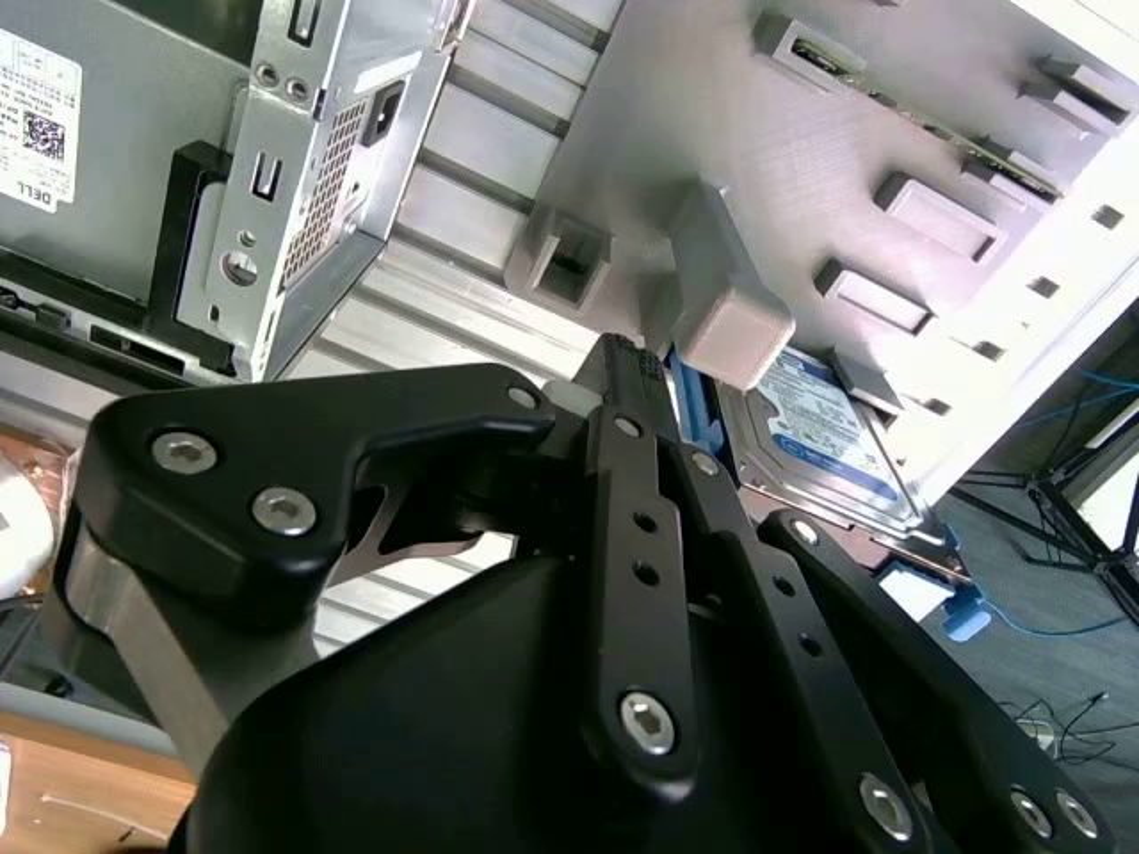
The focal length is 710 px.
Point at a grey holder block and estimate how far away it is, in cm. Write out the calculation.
Pixel: (903, 196)
Edge pixels: (883, 186), (997, 251)
Size in pixels = √((997 − 883)² + (251 − 186)²) = 131 px
Physical size ≈ 6.3 cm
Distance from the camera = focal length × physical size / size in pixels = 710 × 6.3 / 131 = 34.1 cm
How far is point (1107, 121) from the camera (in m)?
0.282
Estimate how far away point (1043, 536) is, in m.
1.155
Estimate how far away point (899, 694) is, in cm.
9.4
